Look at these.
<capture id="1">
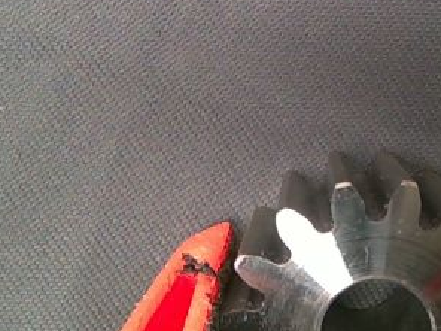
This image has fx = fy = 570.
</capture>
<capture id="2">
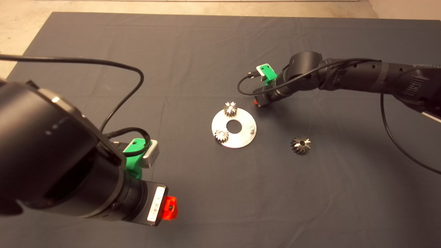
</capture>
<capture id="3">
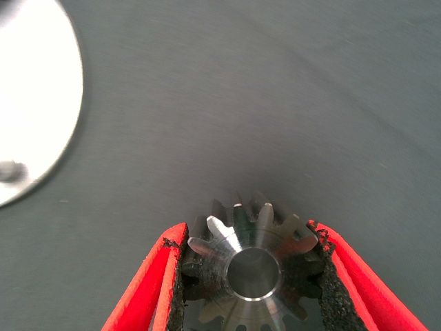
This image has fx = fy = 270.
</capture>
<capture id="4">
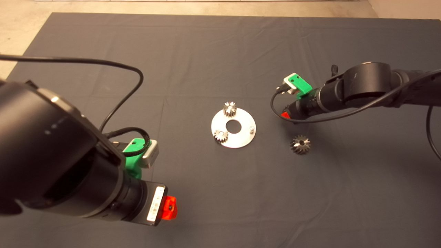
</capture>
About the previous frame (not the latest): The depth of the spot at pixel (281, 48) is 6 inches.
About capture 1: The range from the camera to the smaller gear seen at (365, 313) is 3 inches.
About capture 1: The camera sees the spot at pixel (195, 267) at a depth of 3 inches.
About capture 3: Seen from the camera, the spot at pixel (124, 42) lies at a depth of 5 inches.
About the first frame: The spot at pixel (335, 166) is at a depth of 3 inches.
